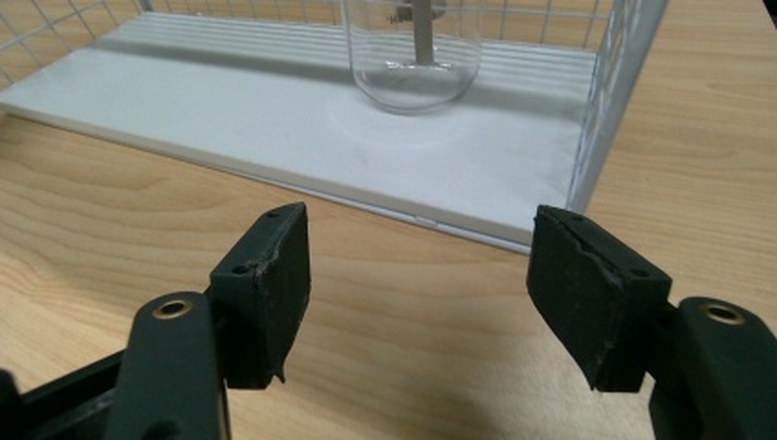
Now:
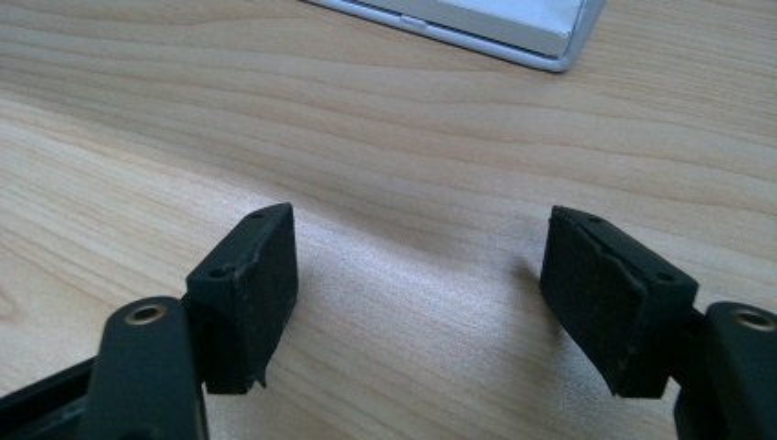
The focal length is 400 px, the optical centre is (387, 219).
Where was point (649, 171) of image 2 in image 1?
hidden
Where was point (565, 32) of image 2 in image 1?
hidden
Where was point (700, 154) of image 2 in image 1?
hidden
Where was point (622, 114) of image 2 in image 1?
hidden
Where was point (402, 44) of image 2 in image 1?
[417, 239]
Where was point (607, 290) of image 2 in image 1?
on the gripper
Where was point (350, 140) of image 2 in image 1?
[377, 340]
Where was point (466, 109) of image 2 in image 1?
[476, 302]
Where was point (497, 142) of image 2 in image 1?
[505, 335]
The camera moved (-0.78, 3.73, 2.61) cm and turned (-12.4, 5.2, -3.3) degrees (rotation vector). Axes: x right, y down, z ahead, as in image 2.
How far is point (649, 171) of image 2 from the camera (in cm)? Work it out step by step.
In image 1: hidden, so can't triangulate
Estimated depth ≈ 12.5 cm
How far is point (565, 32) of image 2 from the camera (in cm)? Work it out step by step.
In image 1: hidden, so can't triangulate
Estimated depth ≈ 13.2 cm
